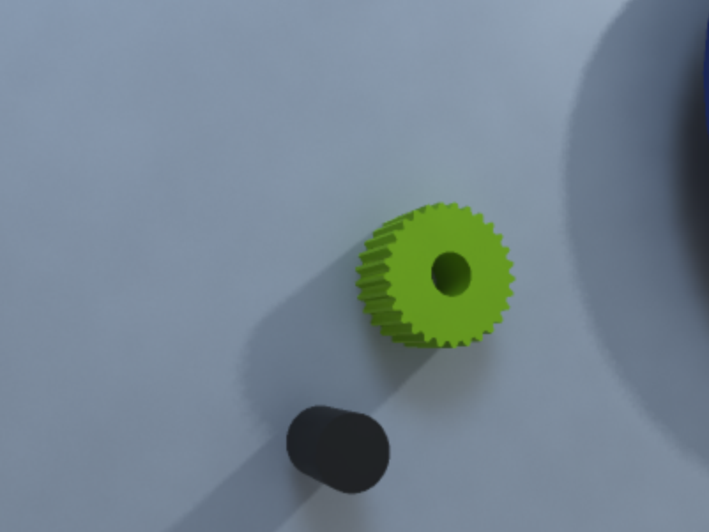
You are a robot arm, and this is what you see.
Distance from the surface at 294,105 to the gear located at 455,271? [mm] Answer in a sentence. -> Measured in 3D, the distance from the gear located at 455,271 to the surface at 294,105 is 61mm.
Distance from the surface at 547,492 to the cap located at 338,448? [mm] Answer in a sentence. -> Measured in 3D, the distance from the cap located at 338,448 to the surface at 547,492 is 77mm.
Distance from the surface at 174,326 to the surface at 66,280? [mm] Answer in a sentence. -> Measured in 3D, the distance from the surface at 66,280 to the surface at 174,326 is 28mm.
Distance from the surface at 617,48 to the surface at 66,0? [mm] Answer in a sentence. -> Measured in 3D, the distance from the surface at 66,0 to the surface at 617,48 is 166mm.
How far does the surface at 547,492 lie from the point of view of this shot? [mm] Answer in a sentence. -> In this image, the depth of the surface at 547,492 is roughly 213mm.
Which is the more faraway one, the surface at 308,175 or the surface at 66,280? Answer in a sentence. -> Looking at the surface at 308,175 and the surface at 66,280, the one further back is the surface at 308,175.
